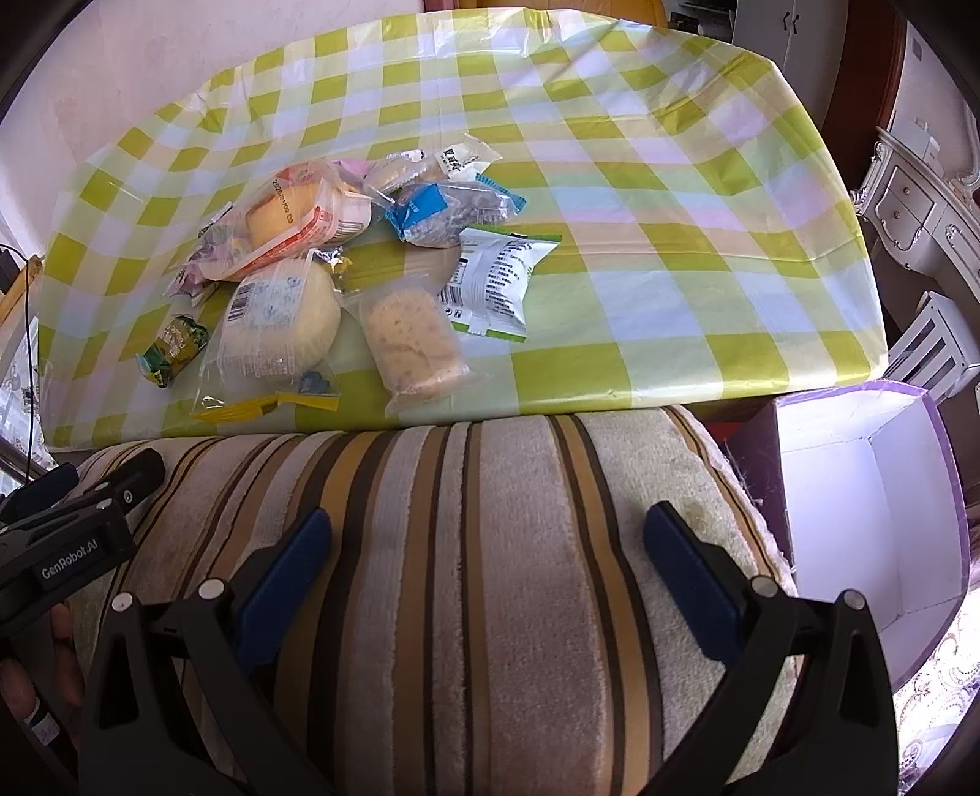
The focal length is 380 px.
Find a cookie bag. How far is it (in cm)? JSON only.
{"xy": [410, 335], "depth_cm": 17.6}
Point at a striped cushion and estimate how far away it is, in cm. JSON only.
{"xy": [488, 631], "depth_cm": 8.3}
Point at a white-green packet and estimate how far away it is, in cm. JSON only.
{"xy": [481, 299], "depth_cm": 18.5}
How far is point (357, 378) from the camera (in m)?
0.186
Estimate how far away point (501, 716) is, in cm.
6.4
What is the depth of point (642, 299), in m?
0.204
